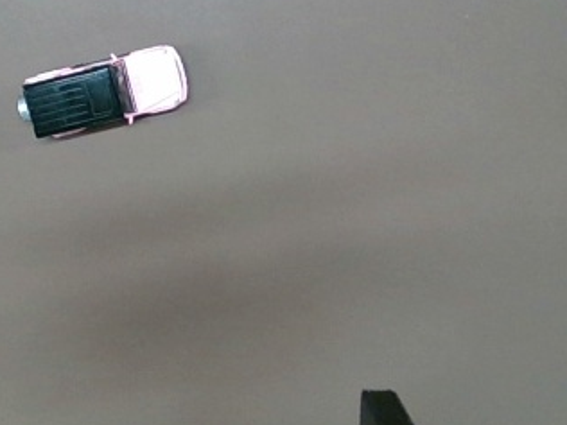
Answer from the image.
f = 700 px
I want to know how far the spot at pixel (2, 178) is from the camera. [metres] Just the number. 0.565
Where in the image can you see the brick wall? not in this picture
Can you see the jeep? yes
